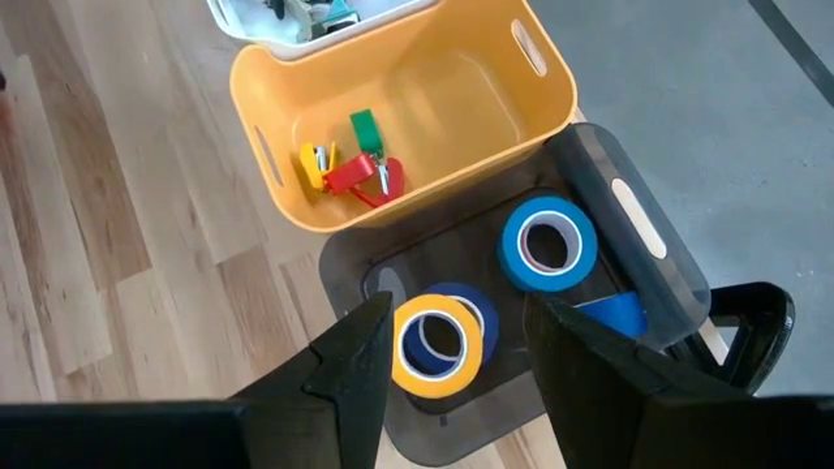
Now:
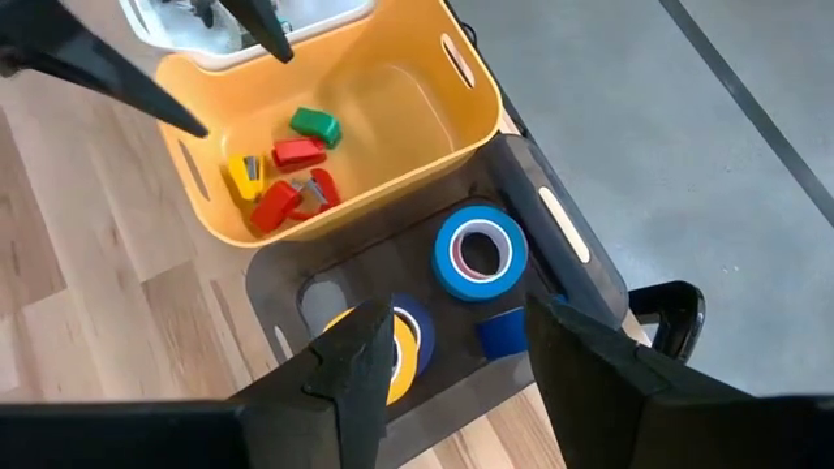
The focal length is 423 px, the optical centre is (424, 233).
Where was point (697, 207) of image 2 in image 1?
[769, 206]
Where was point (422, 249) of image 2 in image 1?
[486, 240]
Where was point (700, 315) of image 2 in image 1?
[789, 320]
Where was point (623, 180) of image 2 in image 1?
[685, 175]
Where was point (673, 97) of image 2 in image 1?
[745, 86]
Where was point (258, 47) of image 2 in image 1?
[328, 37]
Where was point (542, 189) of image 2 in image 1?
[615, 181]
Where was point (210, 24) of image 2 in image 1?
[281, 16]
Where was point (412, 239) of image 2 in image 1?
[475, 229]
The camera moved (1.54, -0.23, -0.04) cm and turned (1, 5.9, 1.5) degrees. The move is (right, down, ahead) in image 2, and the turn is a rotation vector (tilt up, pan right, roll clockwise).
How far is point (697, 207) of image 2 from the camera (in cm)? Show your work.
Same point in image 1: (769, 206)
Lens distortion: small
Corrected for the turn = (769, 206) rotated by (-1, -5.9, -1.5) degrees = (701, 207)
Shift in x = 701 - 697 = 4 px, too small to triangulate
Depth ≈ 134.6 cm
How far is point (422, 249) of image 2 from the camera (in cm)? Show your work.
Same point in image 1: (486, 240)
Lens distortion: small
Corrected for the turn = (486, 240) rotated by (-1, -5.9, -1.5) degrees = (442, 246)
Shift in x = 442 - 422 = 20 px
Pixels from centre = 442 - 424 = 18 px
Depth = (focal length × move right - pixels from centre × move ahead) / shift = (423 × 1.54 - 18 × (-0.04)) / 20 = (651.42 - (-0.72)) / 20 = 652.14 / 20 = 32.6 cm
